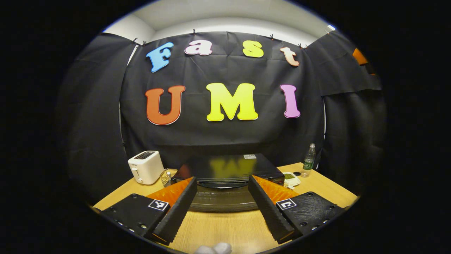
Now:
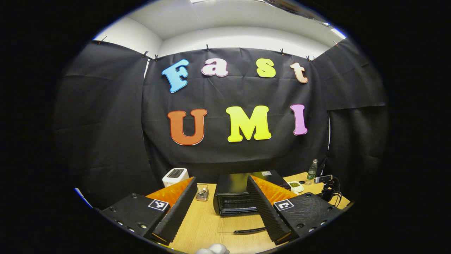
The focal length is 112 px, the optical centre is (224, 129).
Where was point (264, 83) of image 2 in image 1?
[251, 63]
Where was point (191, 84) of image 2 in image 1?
[172, 63]
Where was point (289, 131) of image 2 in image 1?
[279, 113]
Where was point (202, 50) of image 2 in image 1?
[189, 34]
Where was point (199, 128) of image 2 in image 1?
[176, 105]
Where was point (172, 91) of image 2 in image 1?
[153, 70]
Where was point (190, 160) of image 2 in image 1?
[165, 142]
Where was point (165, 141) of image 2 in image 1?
[141, 122]
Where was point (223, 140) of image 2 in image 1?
[202, 120]
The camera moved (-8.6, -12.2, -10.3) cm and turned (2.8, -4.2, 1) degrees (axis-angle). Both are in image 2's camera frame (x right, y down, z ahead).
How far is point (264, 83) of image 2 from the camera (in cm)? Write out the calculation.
Same point in image 1: (251, 63)
Lens distortion: too large to triangulate
Estimated depth ≈ 80.4 cm
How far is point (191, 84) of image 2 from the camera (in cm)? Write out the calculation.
Same point in image 1: (172, 63)
Lens distortion: too large to triangulate
Estimated depth ≈ 80.8 cm
